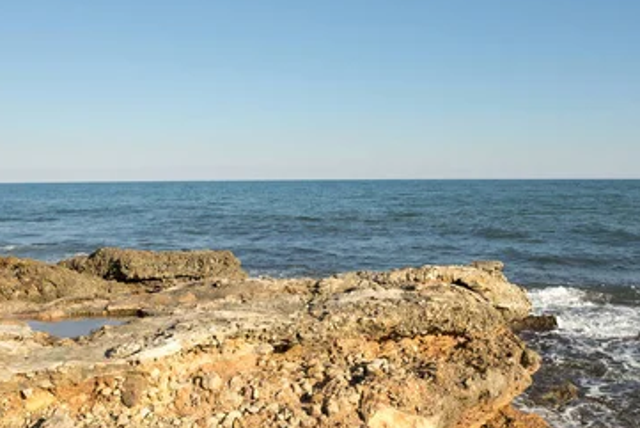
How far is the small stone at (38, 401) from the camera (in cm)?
488.1
